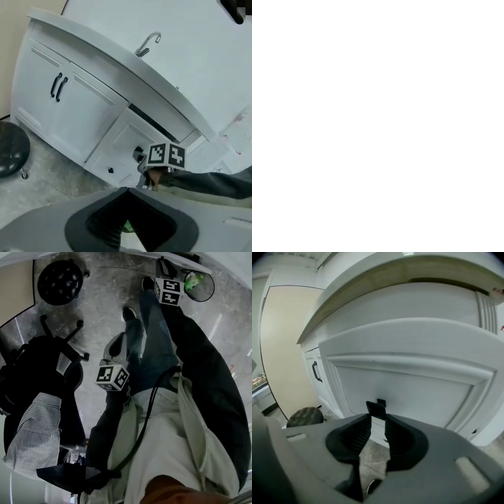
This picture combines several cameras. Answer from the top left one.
(1) Distance from camera: which is greater, the white sink cabinet near [76, 108] or the spot at [112, 81]?
Solution: The farther one is the white sink cabinet near [76, 108].
(2) Which of these is closer to the viewer: the spot at [184, 47] or the spot at [73, 56]?
Solution: The spot at [73, 56] is nearer the lens.
(3) distance camera the spot at [92, 132]
Roughly is fine.
Solution: Maybe 20 in.
(4) Kindly provide the distance between the white sink cabinet near [76, 108] and the spot at [33, 155]. Roughly is fine.
Solution: I get 20 in.
